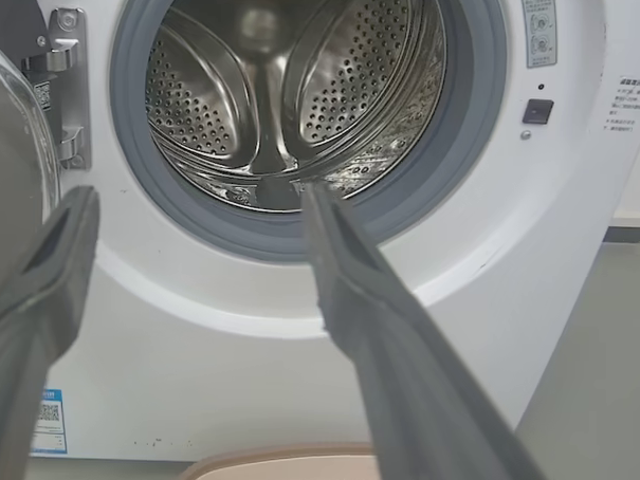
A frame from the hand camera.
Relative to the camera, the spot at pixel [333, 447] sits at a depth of 573 millimetres.
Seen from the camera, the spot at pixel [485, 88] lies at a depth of 476 millimetres.
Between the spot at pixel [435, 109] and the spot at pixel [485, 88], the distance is 55 millimetres.
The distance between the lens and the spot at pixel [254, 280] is 539 millimetres.
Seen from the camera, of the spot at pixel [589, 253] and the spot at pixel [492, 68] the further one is the spot at pixel [589, 253].
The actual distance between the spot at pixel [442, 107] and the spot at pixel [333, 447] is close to 358 millimetres.
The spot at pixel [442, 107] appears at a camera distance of 515 millimetres.
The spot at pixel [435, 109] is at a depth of 520 millimetres.
